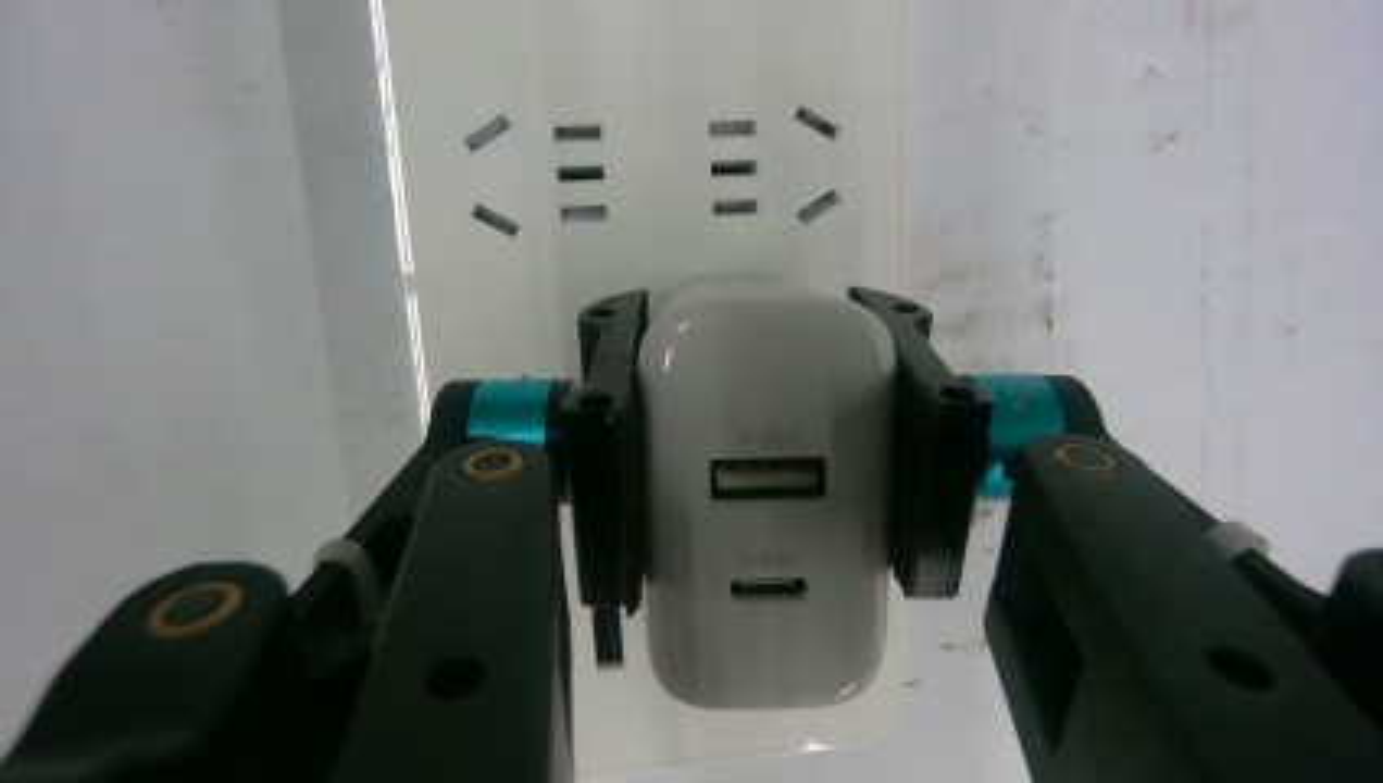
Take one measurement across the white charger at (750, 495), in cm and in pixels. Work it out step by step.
Real size ≈ 2.3 cm
Edges: (650, 495), (885, 495)
Apparent size = 885 - 650 = 235 px
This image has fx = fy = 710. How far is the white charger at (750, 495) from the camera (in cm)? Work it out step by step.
Distance from the camera = focal length · real size / apparent size = 710 · 2.3 / 235 = 6.9 cm
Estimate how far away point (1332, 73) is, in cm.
15.6
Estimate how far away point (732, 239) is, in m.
0.12
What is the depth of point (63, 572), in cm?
14.6
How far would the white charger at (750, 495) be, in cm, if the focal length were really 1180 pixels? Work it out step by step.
Distance from the camera = focal length · real size / apparent size = 1180 · 2.3 / 235 = 11.5 cm
